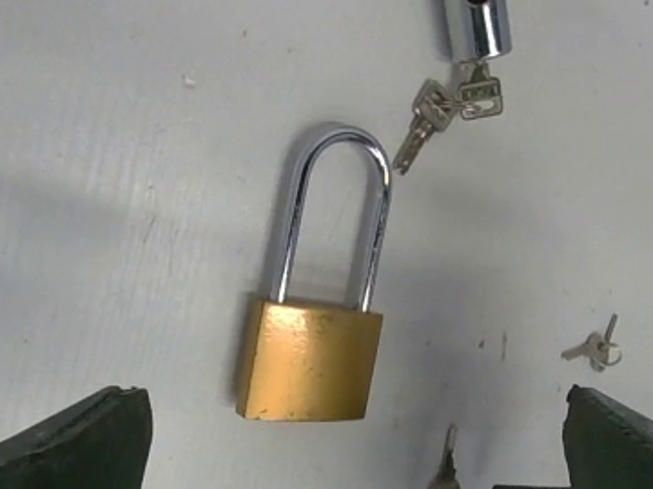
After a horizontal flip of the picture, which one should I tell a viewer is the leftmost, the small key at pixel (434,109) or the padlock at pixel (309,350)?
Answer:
the small key
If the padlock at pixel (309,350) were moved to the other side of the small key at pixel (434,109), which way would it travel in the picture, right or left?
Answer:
right
